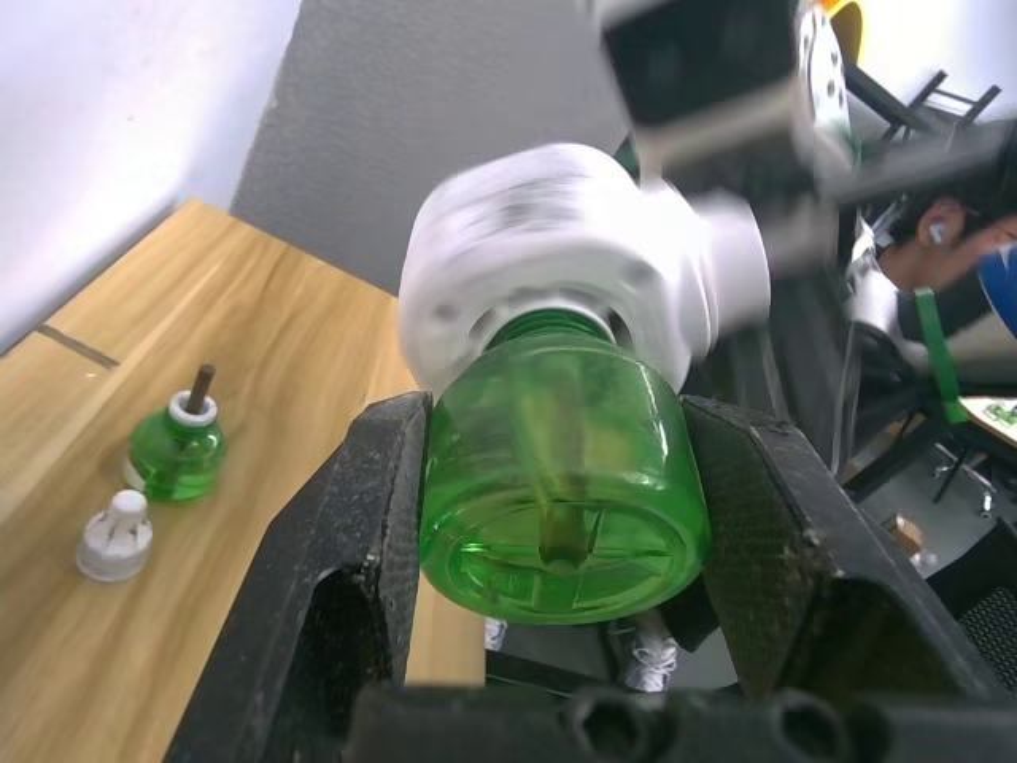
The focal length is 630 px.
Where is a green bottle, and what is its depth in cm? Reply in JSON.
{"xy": [560, 485], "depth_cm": 7.6}
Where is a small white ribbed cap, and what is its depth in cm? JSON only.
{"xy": [113, 533], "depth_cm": 20.3}
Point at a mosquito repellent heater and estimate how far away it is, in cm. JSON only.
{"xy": [566, 264], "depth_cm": 11.2}
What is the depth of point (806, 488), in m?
0.068
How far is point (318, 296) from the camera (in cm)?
39.8
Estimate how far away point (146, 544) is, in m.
0.211
